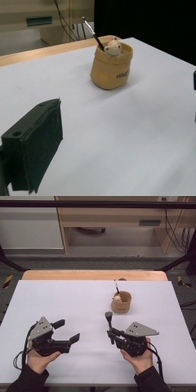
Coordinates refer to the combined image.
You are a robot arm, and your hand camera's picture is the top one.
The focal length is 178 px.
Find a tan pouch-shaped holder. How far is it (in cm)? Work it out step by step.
Position in the image: (111, 67)
Edge pixels: (93, 62), (129, 68)
Apparent span = √((129 - 93)² + (68 - 62)²) = 36 px
Actual span ≈ 7.5 cm
Depth = focal length × actual span / apparent span = 178 × 7.5 / 36 = 37.1 cm
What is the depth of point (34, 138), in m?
0.070
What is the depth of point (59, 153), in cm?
23.9
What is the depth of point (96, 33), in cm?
159.5
